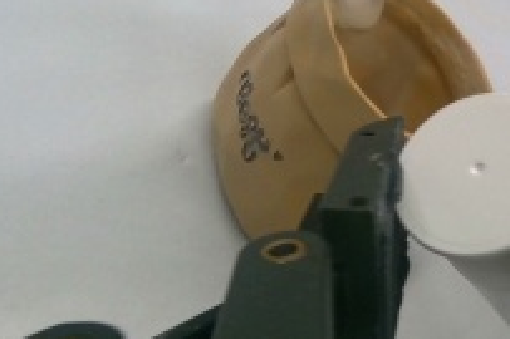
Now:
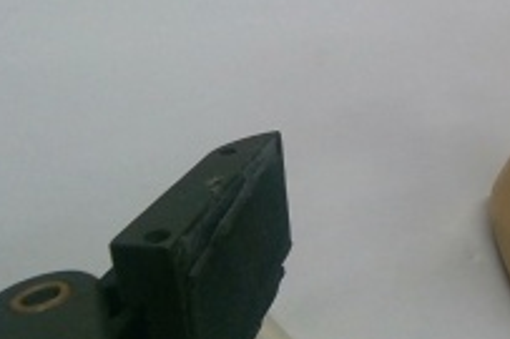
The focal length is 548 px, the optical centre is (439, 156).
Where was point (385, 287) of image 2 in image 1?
[55, 185]
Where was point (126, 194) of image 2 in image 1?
out of view
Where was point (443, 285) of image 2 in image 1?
[137, 187]
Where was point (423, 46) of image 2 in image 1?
out of view
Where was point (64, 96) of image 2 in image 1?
out of view
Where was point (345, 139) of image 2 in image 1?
[32, 7]
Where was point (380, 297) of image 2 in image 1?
[45, 196]
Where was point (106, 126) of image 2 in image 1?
out of view
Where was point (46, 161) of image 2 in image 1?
out of view
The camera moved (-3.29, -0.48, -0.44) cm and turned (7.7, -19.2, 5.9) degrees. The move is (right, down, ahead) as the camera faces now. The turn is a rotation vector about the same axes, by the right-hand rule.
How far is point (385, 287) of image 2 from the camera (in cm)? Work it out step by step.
Match in image 1: (55, 185)
Lens distortion: small
With the camera's turn undone = (55, 185) rotated by (-7.7, 19.2, -5.9) degrees = (287, 276)
Disparity in x = 287 − 385 = -98 px
Pixels from centre = 287 − 439 = -152 px
Depth = (focal length × move right − pixels from centre × move ahead) ÷ disparity = (548 × (-3.29) − (-152) × (-0.44)) ÷ (-98) = (-1802.92 − 66.88) ÷ (-98) = -1869.8 ÷ (-98) = 19.1 cm
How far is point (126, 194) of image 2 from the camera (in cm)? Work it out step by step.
Match in image 1: out of view, so can't triangulate
Depth by eye ≈ 17.2 cm
